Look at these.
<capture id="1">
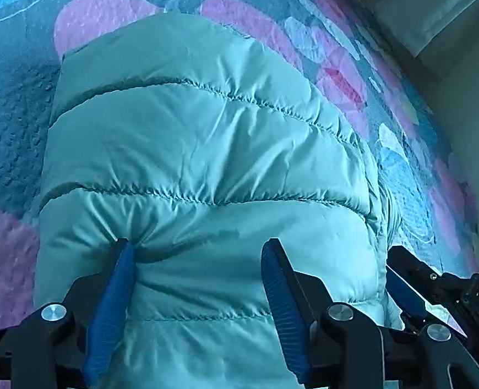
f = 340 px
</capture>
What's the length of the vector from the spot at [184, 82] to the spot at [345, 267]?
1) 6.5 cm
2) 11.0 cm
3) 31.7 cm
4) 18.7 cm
2

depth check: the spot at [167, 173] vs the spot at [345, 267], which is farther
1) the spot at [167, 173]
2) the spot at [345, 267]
2

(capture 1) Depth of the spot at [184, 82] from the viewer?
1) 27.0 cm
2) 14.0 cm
2

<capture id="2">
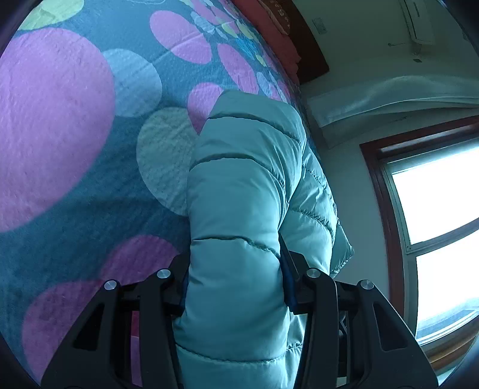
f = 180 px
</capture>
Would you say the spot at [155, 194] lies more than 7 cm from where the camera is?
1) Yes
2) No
1

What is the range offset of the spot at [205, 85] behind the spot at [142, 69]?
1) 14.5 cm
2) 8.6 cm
2

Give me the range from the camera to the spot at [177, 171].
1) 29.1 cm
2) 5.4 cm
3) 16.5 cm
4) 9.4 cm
3

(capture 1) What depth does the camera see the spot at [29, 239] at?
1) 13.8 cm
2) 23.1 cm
1

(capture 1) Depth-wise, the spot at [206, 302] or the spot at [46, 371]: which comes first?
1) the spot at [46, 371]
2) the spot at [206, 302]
1

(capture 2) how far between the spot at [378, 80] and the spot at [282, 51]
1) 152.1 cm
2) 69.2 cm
2

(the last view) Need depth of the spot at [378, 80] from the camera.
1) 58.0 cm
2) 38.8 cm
1

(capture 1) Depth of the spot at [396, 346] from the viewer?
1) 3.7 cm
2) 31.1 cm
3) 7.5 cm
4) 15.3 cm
3

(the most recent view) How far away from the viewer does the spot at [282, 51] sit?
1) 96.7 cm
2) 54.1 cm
1

